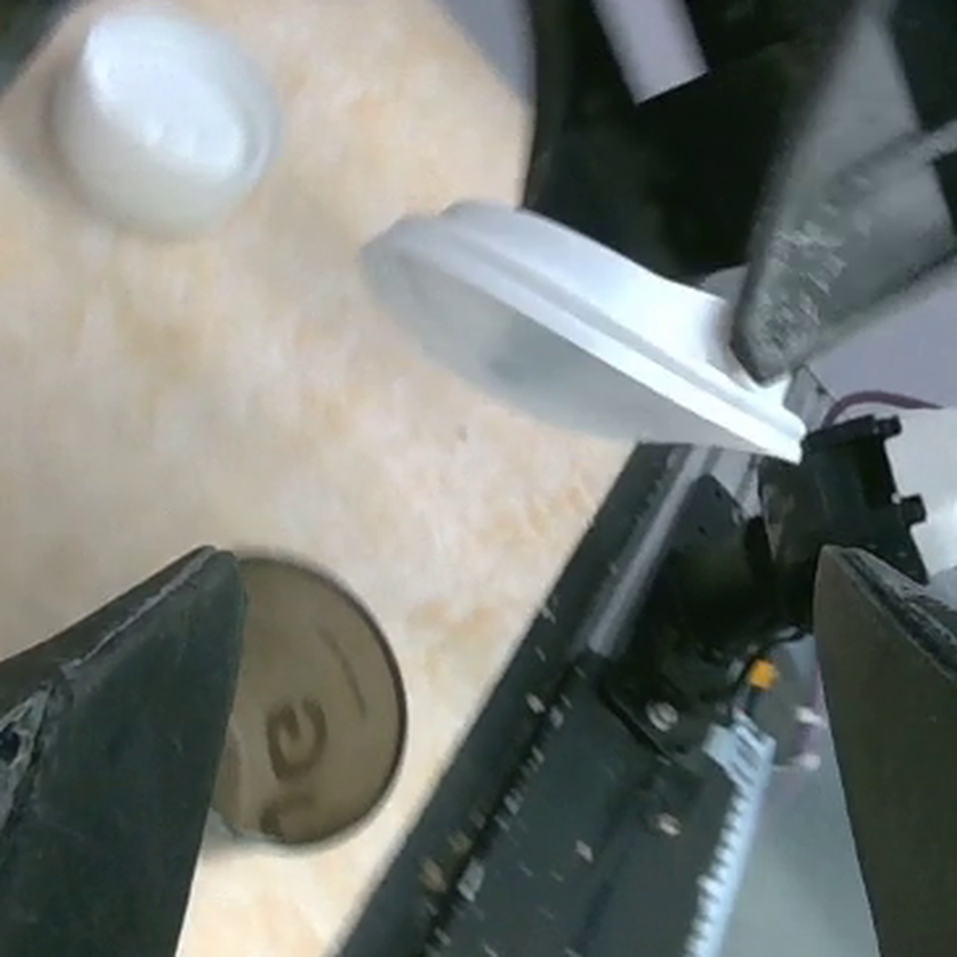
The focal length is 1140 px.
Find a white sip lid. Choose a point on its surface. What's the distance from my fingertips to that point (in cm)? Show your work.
Where the fingertips would meet: at (524, 578), depth ≈ 14.9 cm
White sip lid: at (541, 313), depth ≈ 18.6 cm
Ahead = object depth − fingertip depth = 18.6 − 14.9 = 3.7 cm
Right of the fingertips ≈ 0.3 cm
Down from the fingertips ≈ -3.8 cm
Straight-line distance = √(ahead² + right² + down²) = √(3.7² + 0.3² + (-3.8)²) = 5.3 cm
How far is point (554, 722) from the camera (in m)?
0.526
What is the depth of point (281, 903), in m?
0.399
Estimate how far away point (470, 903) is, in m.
0.449
